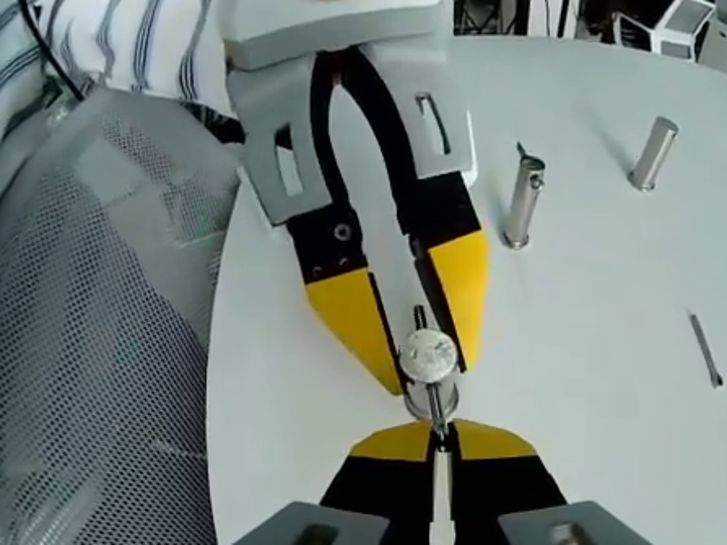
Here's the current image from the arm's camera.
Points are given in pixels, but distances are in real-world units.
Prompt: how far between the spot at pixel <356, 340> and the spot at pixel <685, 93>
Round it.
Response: about 24 in

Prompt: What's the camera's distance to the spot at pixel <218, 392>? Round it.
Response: about 7 in

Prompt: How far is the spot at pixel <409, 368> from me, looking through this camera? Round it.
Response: about 4 in

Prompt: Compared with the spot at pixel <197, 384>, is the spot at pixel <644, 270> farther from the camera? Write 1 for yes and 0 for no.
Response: 0

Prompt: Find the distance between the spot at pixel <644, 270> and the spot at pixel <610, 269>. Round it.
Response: about 1 in

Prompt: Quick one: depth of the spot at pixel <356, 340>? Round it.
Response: about 4 in

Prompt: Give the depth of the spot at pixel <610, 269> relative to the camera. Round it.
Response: about 7 in

